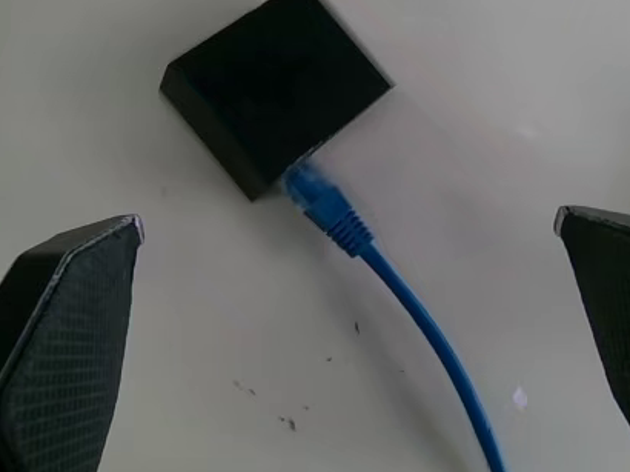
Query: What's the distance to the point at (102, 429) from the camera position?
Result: ~82mm
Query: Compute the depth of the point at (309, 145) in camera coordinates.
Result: ~178mm
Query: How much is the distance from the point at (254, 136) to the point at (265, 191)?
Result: ~16mm
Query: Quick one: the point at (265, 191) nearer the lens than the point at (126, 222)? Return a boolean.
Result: false
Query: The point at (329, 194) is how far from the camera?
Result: ~183mm
